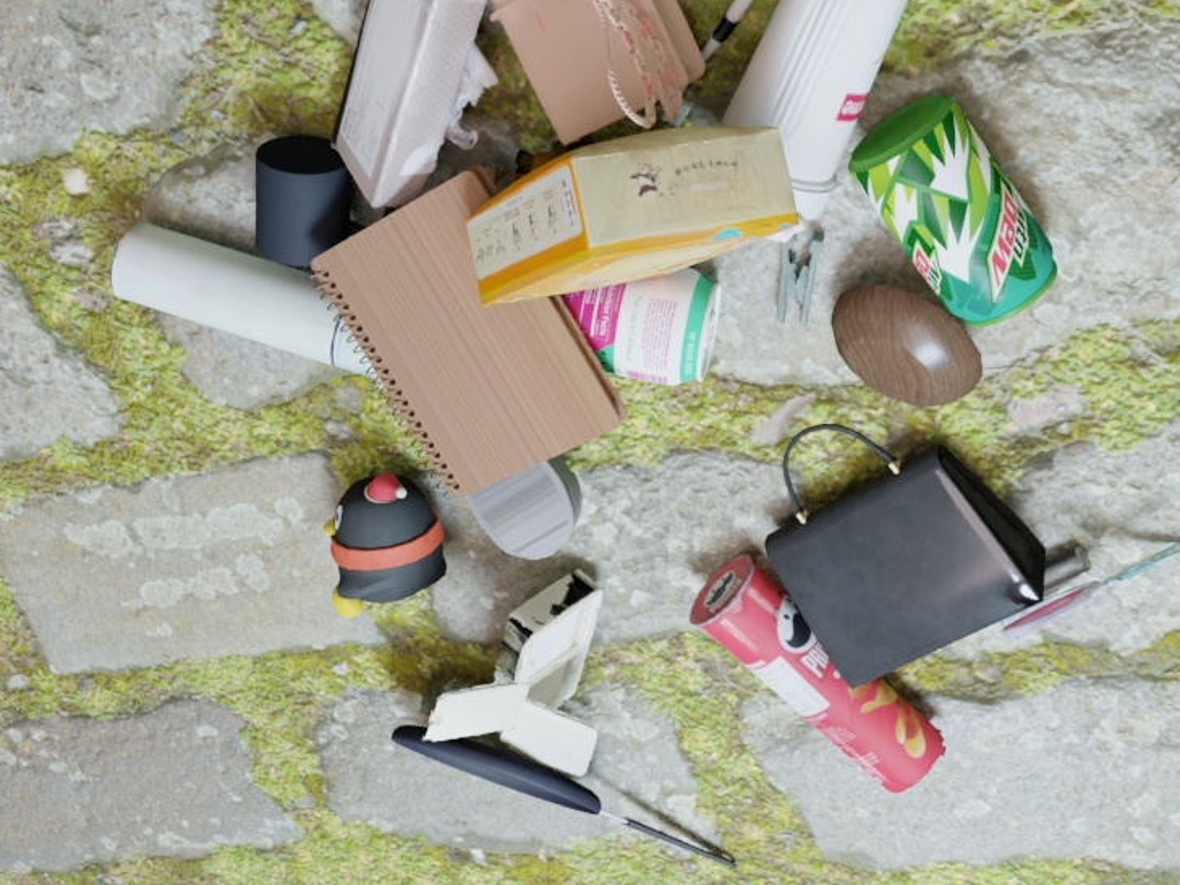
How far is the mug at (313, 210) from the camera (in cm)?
113.7
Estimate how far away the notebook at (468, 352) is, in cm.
108.0
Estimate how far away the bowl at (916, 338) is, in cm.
106.4
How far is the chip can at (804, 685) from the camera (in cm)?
123.0
